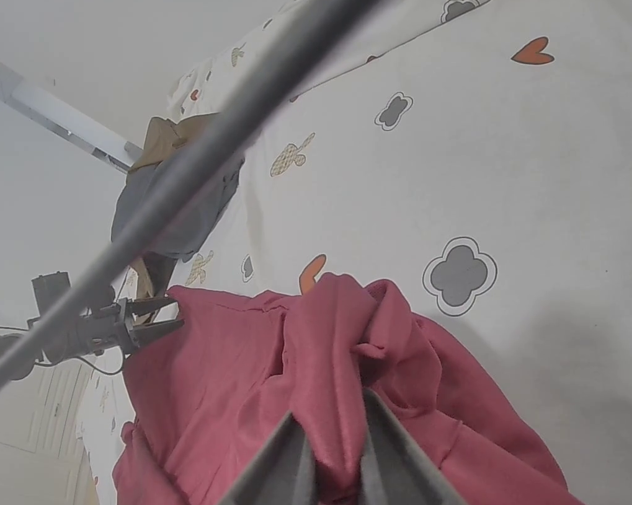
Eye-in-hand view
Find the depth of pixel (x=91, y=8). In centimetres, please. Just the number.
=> 100
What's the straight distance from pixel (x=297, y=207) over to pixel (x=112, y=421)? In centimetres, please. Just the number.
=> 63
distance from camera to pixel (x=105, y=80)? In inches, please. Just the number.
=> 55
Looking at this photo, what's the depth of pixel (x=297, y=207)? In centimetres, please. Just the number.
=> 36
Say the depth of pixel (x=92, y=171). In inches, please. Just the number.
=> 113
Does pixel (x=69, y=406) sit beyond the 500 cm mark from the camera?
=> No
